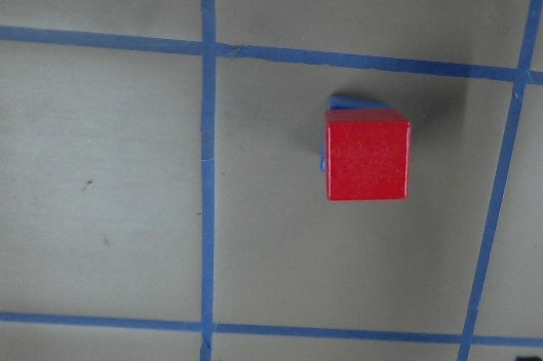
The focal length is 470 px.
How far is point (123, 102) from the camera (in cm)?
36.0
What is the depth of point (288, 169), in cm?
38.3
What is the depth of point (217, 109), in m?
0.365
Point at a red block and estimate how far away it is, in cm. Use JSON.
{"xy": [367, 141], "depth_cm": 27.1}
